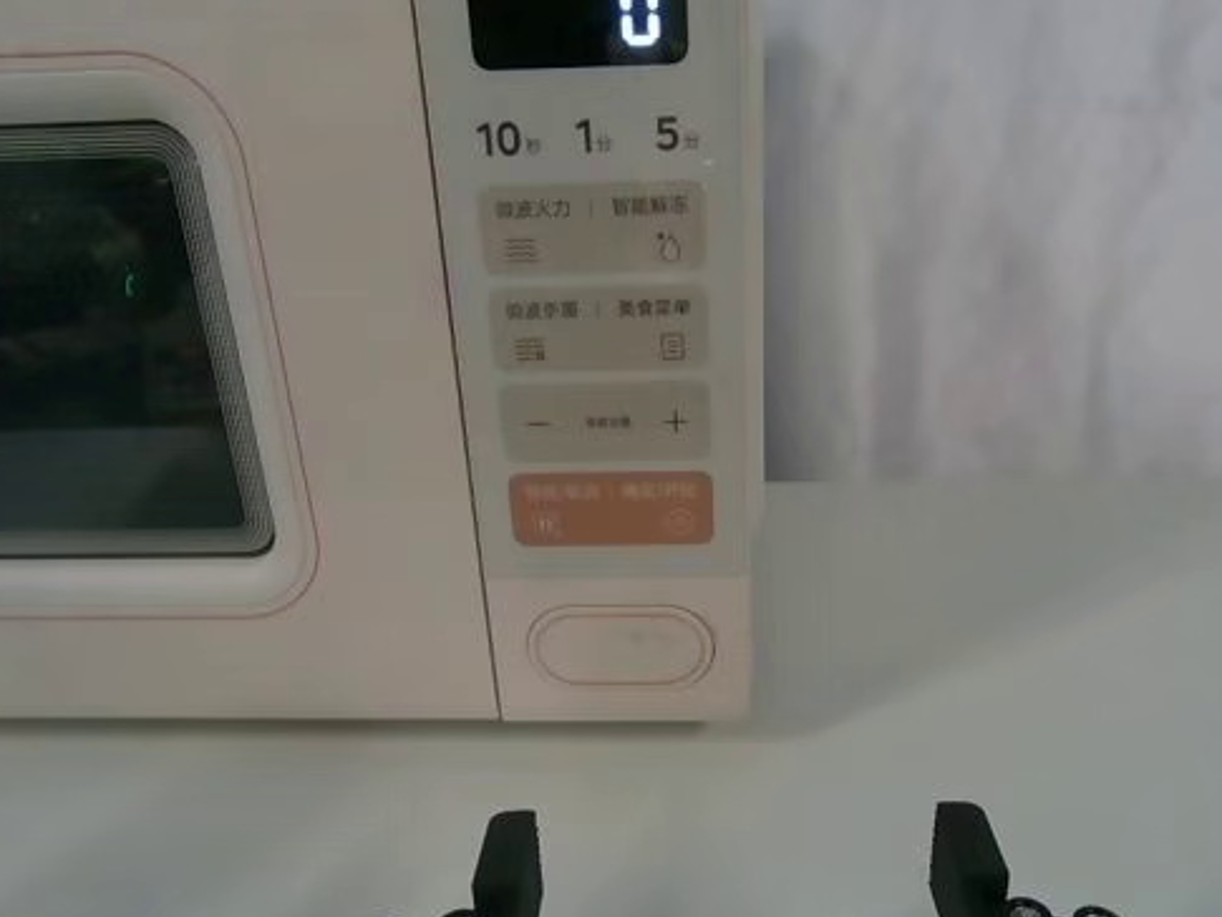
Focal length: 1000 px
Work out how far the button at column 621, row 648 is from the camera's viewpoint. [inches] 12.0 inches
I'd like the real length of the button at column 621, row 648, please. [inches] 2.2 inches
